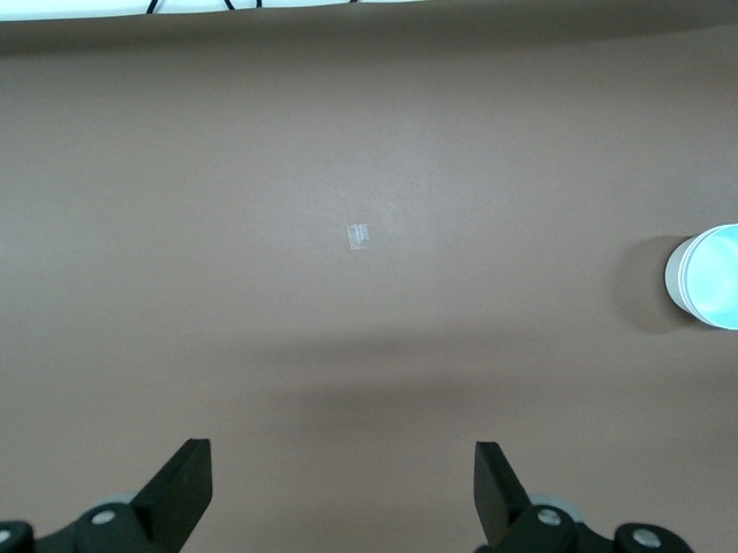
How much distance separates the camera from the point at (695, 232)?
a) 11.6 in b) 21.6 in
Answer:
b) 21.6 in
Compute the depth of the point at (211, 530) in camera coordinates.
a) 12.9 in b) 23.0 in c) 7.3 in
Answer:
b) 23.0 in
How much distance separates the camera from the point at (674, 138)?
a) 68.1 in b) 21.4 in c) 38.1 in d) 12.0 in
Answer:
b) 21.4 in
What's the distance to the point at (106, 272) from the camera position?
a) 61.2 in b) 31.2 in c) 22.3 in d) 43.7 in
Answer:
c) 22.3 in
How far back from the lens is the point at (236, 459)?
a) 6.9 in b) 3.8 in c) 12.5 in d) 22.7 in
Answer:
d) 22.7 in
